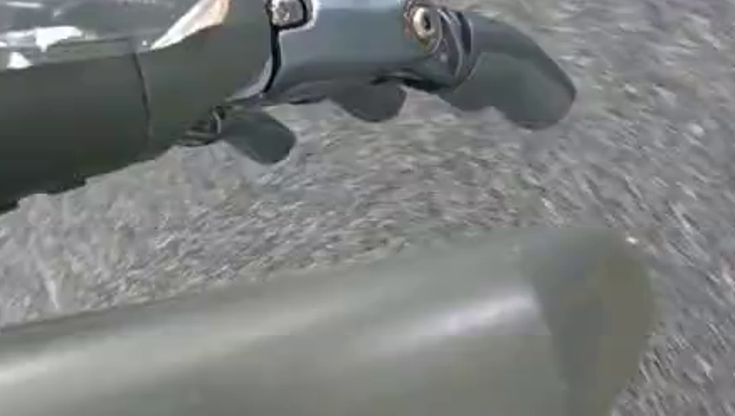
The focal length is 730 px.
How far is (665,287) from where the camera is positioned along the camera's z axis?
0.57 m

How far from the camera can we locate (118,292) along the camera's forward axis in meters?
0.75

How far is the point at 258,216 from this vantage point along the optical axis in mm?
718

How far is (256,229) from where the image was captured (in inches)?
28.14

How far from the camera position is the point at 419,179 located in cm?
66.9

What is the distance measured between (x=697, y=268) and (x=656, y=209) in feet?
0.19

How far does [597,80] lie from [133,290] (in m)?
0.49

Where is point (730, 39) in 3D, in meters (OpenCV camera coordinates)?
(0.296, -0.136, 0.605)

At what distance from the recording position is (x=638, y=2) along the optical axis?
2.100 ft

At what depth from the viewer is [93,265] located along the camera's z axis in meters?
0.77

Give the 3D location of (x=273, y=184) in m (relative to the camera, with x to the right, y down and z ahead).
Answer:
(-0.091, -0.021, 0.721)

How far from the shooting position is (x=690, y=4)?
62.4 centimetres

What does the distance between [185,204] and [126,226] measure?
0.07m

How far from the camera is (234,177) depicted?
0.74 metres

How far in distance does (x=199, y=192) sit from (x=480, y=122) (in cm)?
29.0

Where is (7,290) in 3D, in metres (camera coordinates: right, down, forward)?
(-0.397, 0.092, 0.806)

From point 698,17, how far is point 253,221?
434 millimetres
